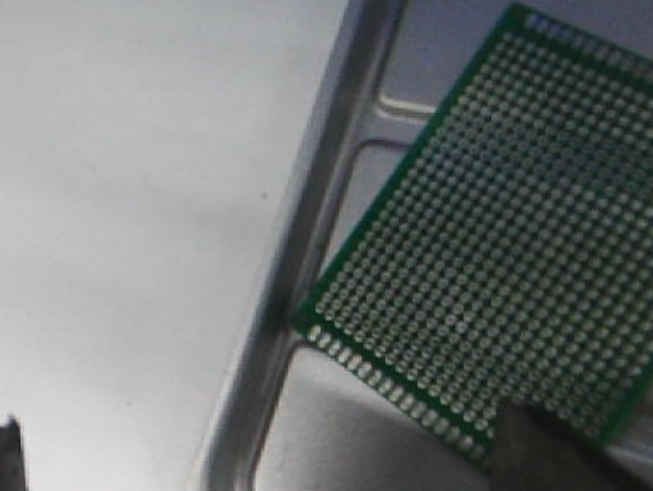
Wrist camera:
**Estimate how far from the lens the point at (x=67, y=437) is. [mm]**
187 mm.

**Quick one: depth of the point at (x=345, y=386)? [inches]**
6.7 in.

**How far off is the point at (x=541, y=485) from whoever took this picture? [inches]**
4.0 in.

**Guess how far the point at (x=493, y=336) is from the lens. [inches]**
6.4 in.

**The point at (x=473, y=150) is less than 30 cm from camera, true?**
Yep.

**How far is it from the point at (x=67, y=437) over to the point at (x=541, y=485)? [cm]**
12.1 cm.

